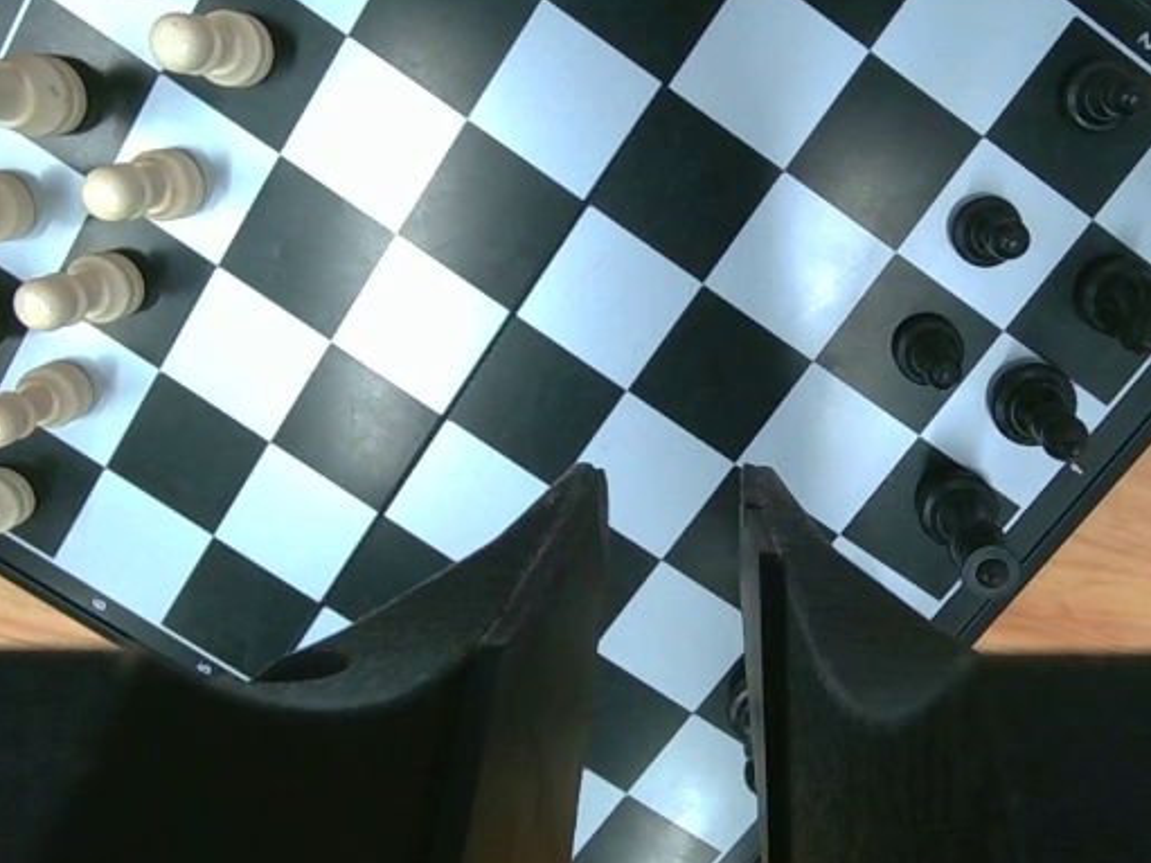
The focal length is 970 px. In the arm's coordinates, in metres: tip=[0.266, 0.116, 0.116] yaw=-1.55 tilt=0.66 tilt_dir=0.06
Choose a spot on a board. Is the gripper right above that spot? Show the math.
Board: pixel (616, 138)
Going straight down, the gripper lands at: (695, 369)
Error right in the picture ≈ -0.017 m
Error up in the picture ≈ 0.053 m
Picture right, in the arm's axes = (cos(yaw), sin(yaw)) = (cos(-1.55), sin(-1.55)) = (0.021, -1.000)
Picture up, in the arm's axes = (-sin(yaw), cos(yaw)) = (1.000, 0.021)
Move = error right * picture right + error up * picture up = -0.017 * (0.021, -1.000) + 0.053 * (1.000, 0.021) = (0.053, 0.018) m
New position = tip + move = (0.266, 0.116) + (0.053, 0.018) = (0.319, 0.134) m
Distance to move = sqrt(0.053^2 + 0.018^2) = 0.056 m
Lined up (within 0.02 m)? 0.056 >= 0.02, so no
